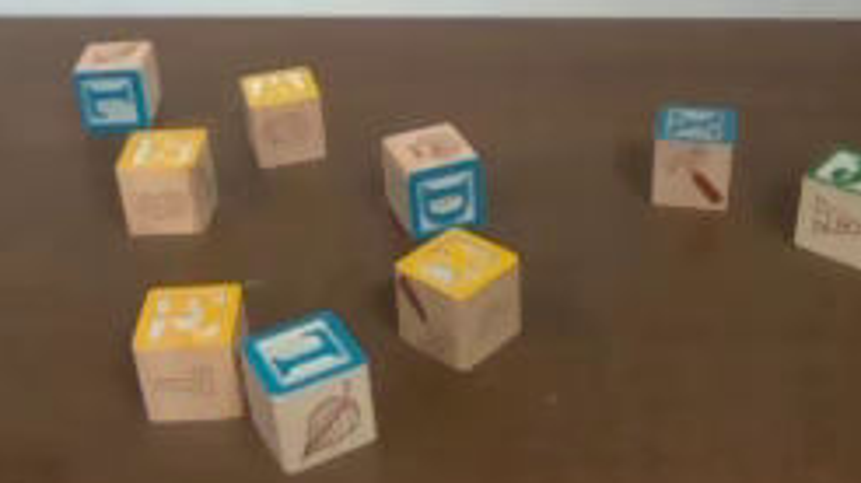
the yellow-faced cube at <456, 278>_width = 4 cm
the yellow-faced cube at <456, 278> camera distance = 37 cm
